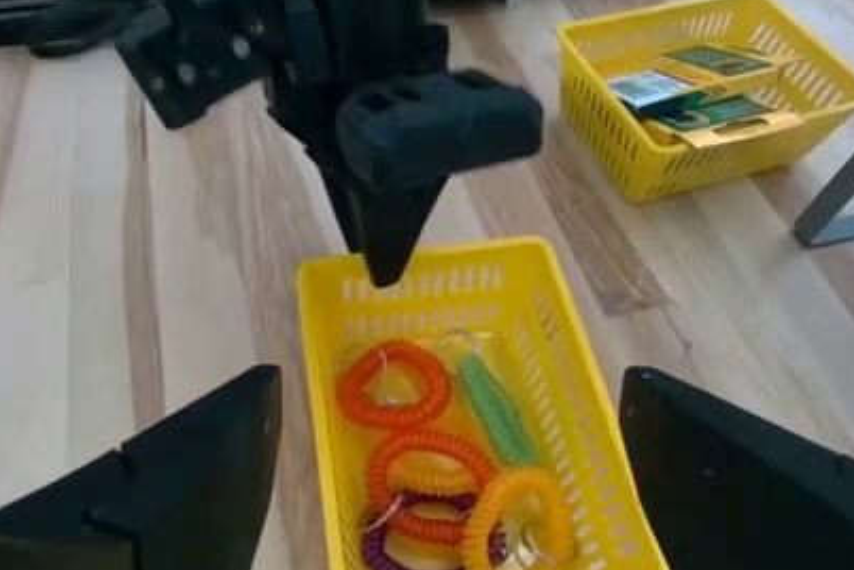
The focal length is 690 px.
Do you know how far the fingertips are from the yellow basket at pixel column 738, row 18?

About 43.7 cm

